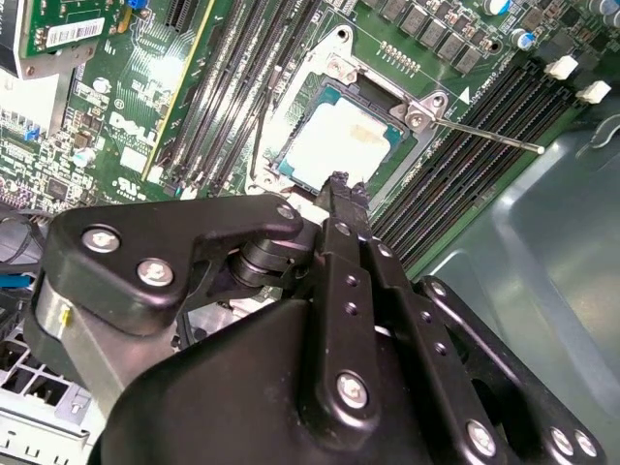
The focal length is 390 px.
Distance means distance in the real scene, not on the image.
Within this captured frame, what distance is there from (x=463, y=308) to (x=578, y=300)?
0.217 feet

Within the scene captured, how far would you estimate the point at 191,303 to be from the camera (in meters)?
0.096

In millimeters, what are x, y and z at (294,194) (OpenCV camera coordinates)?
(-8, -20, 215)

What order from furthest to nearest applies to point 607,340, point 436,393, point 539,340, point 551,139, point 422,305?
1. point 551,139
2. point 539,340
3. point 607,340
4. point 422,305
5. point 436,393

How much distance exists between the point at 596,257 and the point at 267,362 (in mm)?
145

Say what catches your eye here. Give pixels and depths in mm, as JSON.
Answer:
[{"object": "thin lever", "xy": [489, 134], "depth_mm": 192}]

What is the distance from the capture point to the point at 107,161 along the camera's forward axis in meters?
0.220

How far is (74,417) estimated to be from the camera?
0.233m

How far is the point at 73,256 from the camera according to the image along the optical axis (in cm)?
6.5

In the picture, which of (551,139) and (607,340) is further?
(551,139)

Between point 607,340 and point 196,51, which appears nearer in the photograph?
point 607,340

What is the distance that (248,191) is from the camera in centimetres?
22.2

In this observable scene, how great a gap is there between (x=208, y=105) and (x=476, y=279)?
0.543 ft

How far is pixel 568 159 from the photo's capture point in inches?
7.39

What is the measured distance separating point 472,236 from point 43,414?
10.90 inches

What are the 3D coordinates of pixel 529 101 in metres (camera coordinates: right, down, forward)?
(0.106, -0.062, 0.182)

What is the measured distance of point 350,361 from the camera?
6.8cm

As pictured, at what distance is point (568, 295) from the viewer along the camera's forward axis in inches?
5.96
